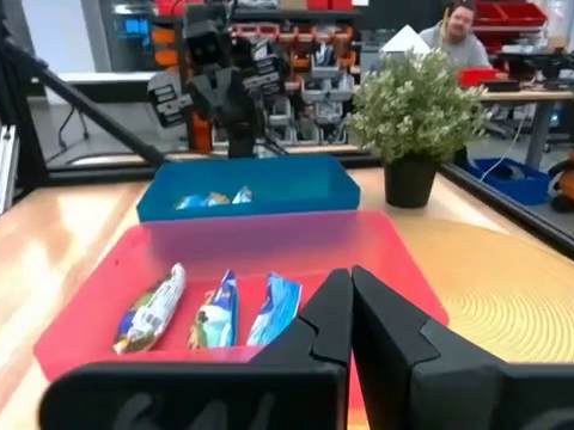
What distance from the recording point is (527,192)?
2506 millimetres

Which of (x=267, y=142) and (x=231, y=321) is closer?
(x=231, y=321)

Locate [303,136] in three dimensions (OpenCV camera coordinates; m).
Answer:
(0.098, -0.460, 2.285)

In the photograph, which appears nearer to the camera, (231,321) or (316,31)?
(231,321)

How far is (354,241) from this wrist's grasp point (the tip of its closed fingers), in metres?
0.291

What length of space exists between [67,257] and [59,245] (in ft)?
0.133

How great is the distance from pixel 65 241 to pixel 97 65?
4.500 metres

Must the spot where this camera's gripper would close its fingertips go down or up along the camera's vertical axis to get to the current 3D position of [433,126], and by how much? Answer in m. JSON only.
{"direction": "up", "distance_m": 0.128}

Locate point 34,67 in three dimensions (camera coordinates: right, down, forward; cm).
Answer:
(-39.0, -22.8, 61.9)

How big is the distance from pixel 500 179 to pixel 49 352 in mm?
2778

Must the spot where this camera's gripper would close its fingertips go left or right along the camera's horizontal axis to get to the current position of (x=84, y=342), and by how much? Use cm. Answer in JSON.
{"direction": "left", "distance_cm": 16.1}

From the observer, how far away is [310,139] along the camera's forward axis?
2284mm

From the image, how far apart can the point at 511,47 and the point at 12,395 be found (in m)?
5.130

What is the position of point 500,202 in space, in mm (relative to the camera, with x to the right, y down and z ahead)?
(311, -18, 546)

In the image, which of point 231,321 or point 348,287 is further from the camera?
point 231,321

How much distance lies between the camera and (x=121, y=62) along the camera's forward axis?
4.315 meters

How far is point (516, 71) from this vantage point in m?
3.601

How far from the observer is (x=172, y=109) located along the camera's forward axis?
21.41 inches

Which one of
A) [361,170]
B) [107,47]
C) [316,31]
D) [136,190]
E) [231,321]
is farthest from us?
[107,47]

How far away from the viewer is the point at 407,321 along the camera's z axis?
2.73 inches

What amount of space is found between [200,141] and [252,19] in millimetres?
817

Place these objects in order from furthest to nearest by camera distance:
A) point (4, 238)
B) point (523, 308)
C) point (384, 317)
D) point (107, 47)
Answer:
point (107, 47)
point (4, 238)
point (523, 308)
point (384, 317)

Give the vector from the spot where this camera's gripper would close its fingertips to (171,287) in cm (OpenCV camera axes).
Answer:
(-12.2, 4.7, 25.3)

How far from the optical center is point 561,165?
8.117 ft

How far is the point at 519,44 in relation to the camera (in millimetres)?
4177

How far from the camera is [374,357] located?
0.074m

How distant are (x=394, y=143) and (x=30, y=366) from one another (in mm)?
427
